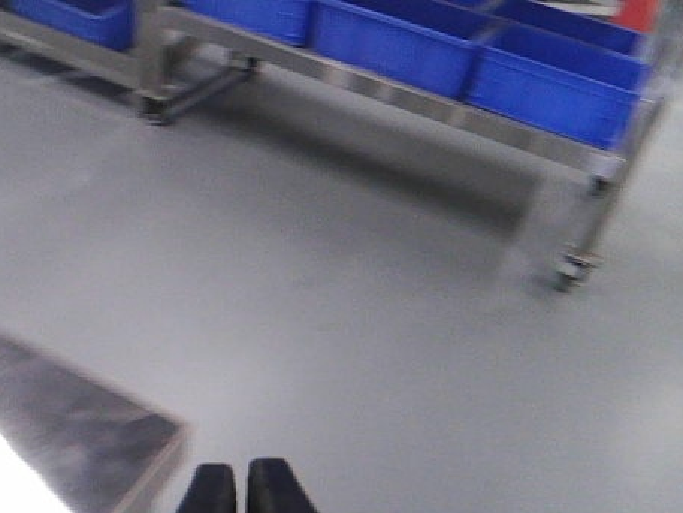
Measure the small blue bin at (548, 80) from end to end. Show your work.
Actual span ≈ 41.1 cm
Opposite edges: (479, 58), (633, 108)
Span in the image = √((633 - 479)² + (108 - 58)²) = 162 px
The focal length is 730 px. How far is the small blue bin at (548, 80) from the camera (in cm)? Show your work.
Depth = focal length × actual span / span in the image = 730 × 41.1 / 162 = 185.2 cm
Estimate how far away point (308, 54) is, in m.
2.191
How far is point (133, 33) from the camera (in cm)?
257.3
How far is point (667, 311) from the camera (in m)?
2.187
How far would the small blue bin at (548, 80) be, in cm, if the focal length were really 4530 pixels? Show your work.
Depth = focal length × actual span / span in the image = 4530 × 41.1 / 162 = 1149.3 cm
